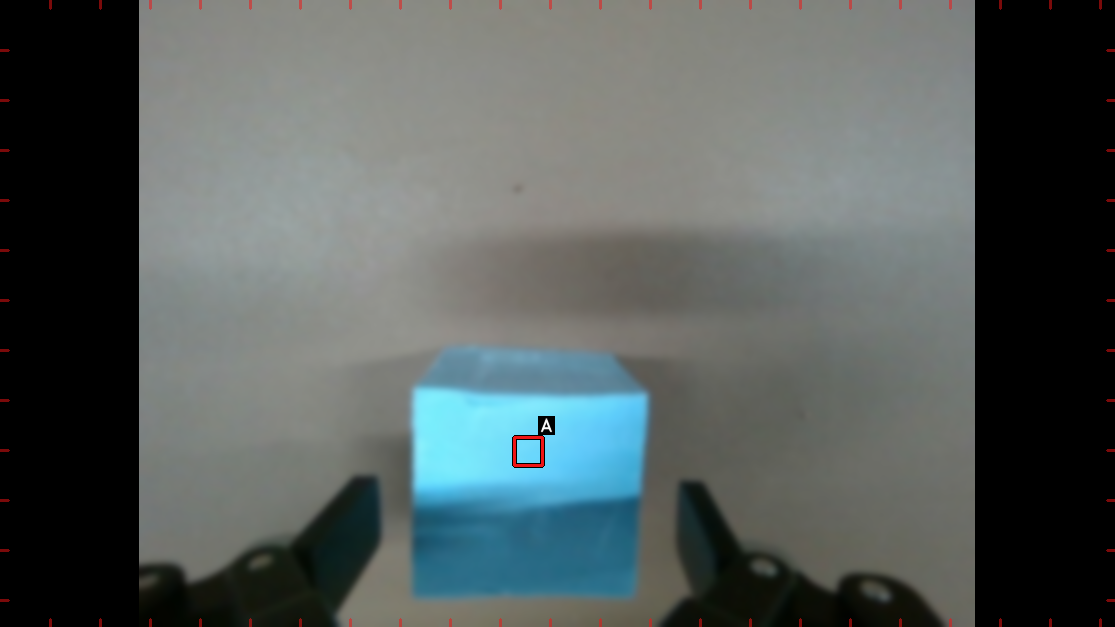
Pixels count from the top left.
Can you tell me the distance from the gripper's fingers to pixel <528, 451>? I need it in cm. About 5.1cm.
